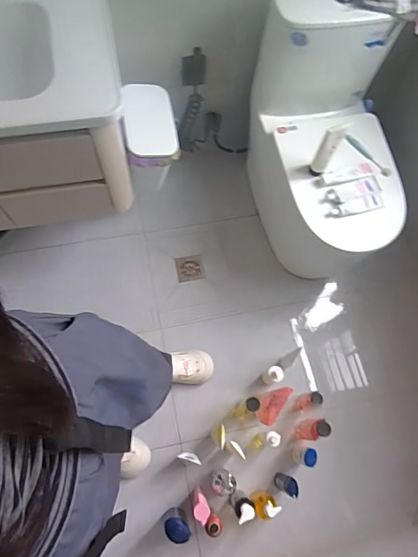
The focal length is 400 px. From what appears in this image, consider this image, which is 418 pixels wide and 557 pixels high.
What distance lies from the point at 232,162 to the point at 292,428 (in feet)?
3.42

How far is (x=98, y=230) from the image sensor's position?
5.088 feet

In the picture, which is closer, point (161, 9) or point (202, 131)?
point (161, 9)

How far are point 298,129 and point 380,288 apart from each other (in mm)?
662

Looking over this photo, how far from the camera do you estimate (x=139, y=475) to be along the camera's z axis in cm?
129.2

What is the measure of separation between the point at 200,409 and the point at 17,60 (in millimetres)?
1143

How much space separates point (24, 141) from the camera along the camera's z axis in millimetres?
825

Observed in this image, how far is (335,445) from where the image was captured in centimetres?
138.3

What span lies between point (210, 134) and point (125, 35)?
0.46 metres

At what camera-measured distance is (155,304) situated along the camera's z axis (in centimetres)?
149.4

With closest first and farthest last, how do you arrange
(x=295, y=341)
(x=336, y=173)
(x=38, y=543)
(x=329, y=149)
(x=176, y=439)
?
(x=38, y=543) < (x=329, y=149) < (x=336, y=173) < (x=176, y=439) < (x=295, y=341)

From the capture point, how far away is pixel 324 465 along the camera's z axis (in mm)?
1361

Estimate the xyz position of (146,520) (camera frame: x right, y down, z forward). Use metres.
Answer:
(-0.191, 0.744, 1.219)

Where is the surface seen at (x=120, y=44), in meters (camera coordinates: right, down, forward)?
(-0.274, -0.723, 1.227)

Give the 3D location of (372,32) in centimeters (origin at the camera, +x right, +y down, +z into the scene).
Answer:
(43.6, -65.6, 105.9)

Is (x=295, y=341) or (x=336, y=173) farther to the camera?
(x=295, y=341)

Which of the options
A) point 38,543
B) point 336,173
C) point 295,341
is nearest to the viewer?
point 38,543

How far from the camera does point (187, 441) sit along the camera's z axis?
1344 millimetres

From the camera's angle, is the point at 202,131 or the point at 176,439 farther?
the point at 202,131

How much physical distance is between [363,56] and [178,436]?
1.31m

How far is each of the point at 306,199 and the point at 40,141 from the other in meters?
0.75

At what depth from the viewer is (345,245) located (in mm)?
1179

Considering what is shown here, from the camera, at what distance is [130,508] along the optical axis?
1.24 m
